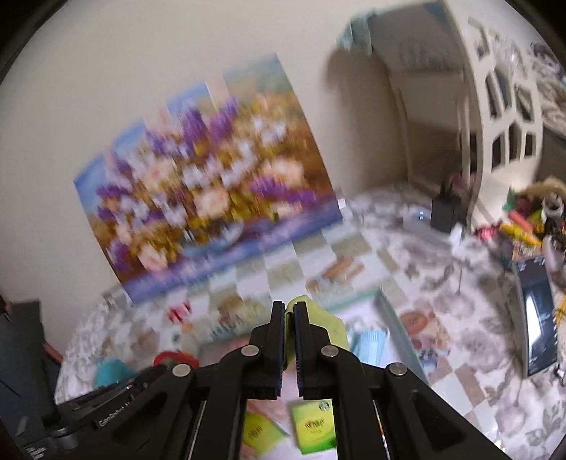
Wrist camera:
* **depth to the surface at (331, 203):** 0.456 meters
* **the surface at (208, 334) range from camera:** 0.349 meters
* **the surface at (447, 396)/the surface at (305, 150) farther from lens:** the surface at (305, 150)
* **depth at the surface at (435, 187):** 0.437 meters
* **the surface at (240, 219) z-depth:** 0.453 meters
